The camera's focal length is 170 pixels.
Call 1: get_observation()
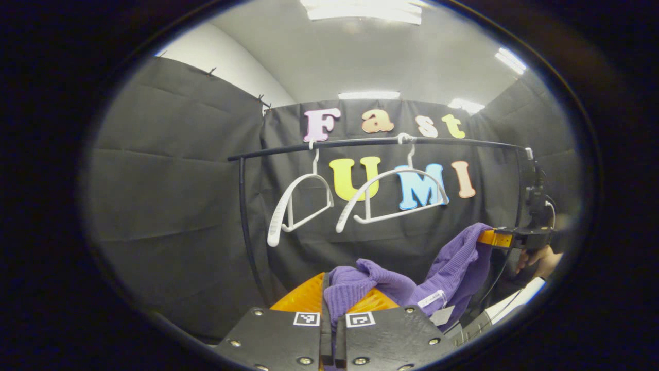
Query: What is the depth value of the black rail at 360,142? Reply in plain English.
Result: The depth at the black rail at 360,142 is 36.7 cm.
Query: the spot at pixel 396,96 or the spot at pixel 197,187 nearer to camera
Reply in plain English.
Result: The nearer to the camera, of the spot at pixel 396,96 and the spot at pixel 197,187, is the spot at pixel 197,187.
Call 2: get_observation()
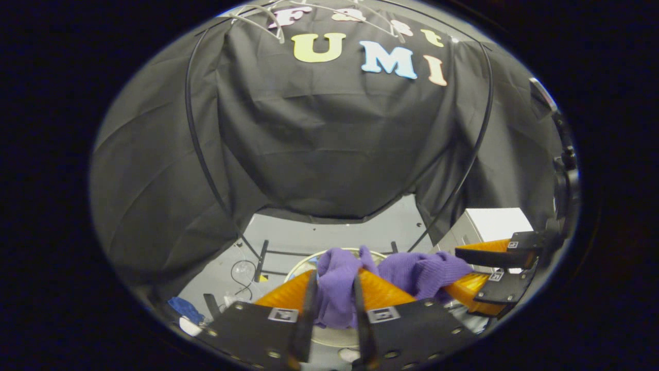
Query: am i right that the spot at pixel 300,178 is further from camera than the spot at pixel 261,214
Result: no
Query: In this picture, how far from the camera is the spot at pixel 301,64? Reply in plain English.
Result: The camera sees the spot at pixel 301,64 at a depth of 57.4 cm.
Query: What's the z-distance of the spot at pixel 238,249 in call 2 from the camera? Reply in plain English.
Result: Measured from the camera, the spot at pixel 238,249 in call 2 is 110.2 cm away.
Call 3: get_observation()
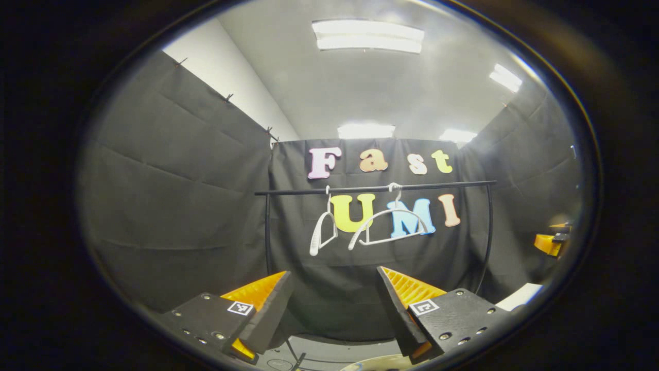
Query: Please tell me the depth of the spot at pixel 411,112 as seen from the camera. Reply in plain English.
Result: The camera sees the spot at pixel 411,112 at a depth of 223.3 cm.
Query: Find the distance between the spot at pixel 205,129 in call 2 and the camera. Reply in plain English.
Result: Along the camera's viewing axis, the spot at pixel 205,129 in call 2 is 71.1 cm out.
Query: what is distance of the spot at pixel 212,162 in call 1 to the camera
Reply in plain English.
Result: The spot at pixel 212,162 in call 1 appears at a camera distance of 75.1 cm.
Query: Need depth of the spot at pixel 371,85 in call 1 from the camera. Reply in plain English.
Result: The distance between the camera and the spot at pixel 371,85 in call 1 comes out to 216.2 cm.
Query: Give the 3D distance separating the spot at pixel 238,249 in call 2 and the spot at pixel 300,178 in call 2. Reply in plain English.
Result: Taking depth into account, the spot at pixel 238,249 in call 2 and the spot at pixel 300,178 in call 2 are 85.7 cm apart.
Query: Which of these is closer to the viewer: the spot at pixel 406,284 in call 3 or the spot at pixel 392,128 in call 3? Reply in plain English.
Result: Of the two, the spot at pixel 406,284 in call 3 and the spot at pixel 392,128 in call 3, the one nearest the camera is the spot at pixel 406,284 in call 3.
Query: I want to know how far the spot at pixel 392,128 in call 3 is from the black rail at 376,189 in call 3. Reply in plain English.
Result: The vector from the spot at pixel 392,128 in call 3 to the black rail at 376,189 in call 3 has a length of 270.4 cm.
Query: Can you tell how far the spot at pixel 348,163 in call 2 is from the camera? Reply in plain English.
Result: From the lens, the spot at pixel 348,163 in call 2 is about 91.8 cm away.
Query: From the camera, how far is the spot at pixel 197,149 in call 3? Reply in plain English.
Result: From the lens, the spot at pixel 197,149 in call 3 is about 68.5 cm away.
